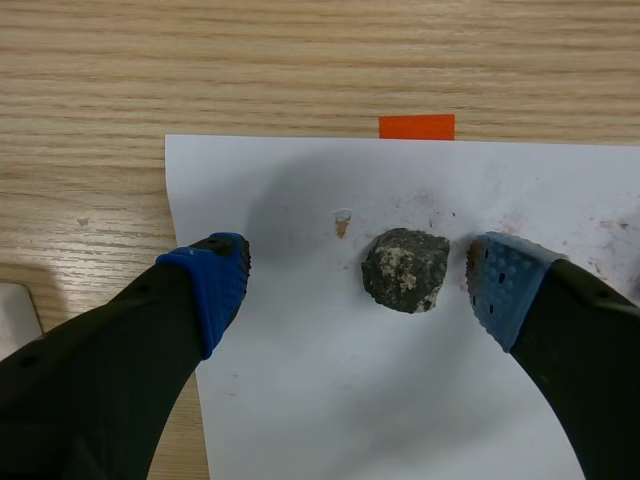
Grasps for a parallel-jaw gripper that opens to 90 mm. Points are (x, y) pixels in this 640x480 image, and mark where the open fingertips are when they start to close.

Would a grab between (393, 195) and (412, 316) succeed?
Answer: Yes

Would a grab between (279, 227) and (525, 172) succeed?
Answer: No

